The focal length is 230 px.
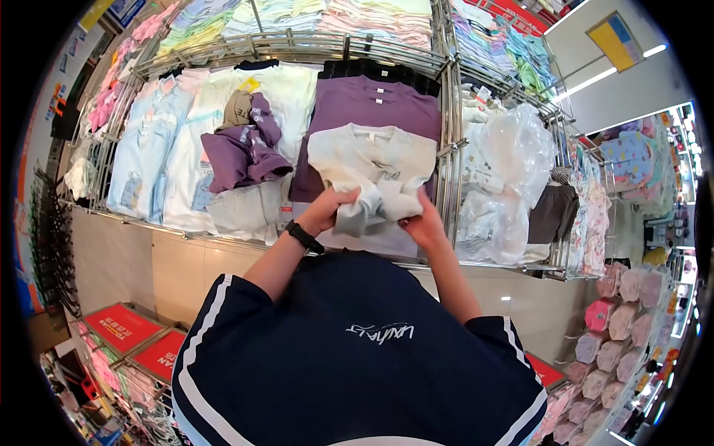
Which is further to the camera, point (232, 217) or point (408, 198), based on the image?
point (232, 217)

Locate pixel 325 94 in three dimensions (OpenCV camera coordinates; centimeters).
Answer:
(-13.9, -46.5, 69.2)

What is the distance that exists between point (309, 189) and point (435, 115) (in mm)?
513

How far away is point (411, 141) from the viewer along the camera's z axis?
0.703 metres

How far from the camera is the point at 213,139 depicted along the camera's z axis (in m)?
0.493

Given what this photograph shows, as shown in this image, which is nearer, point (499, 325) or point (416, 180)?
point (499, 325)

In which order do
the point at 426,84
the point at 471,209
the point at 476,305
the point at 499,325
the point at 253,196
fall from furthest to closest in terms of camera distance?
the point at 426,84 > the point at 471,209 > the point at 253,196 > the point at 476,305 > the point at 499,325

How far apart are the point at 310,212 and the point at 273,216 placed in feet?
0.777

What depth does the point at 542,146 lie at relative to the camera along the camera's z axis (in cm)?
62.6

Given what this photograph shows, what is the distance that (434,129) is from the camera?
720mm

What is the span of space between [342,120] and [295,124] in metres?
0.158

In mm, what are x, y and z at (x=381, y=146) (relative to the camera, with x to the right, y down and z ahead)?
(53, -263, 707)

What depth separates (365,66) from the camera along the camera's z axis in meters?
0.715

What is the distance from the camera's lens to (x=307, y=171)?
0.688 metres

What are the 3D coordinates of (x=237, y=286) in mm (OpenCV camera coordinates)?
(-219, 102, 338)

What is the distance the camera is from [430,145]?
69.0 cm

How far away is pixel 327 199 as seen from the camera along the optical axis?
0.418 metres

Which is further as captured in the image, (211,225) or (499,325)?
(211,225)

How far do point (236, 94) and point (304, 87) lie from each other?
248mm

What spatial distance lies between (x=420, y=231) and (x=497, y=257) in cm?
42.4

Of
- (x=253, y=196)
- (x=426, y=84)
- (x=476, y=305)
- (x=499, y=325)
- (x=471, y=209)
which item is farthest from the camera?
(x=426, y=84)

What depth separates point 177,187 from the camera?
61.4cm

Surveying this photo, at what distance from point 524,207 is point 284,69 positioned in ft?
3.352
